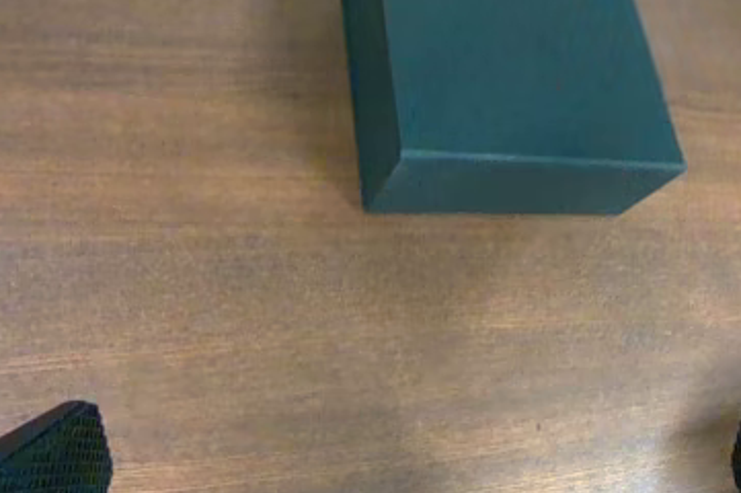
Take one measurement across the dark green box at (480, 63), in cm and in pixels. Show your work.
True span ≈ 21.4 cm
Opposite edges: (349, 63), (653, 63)
Span in pixels = 653 − 349 = 304 px
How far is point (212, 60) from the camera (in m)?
0.448
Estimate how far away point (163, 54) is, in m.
0.437
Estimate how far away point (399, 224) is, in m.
0.448
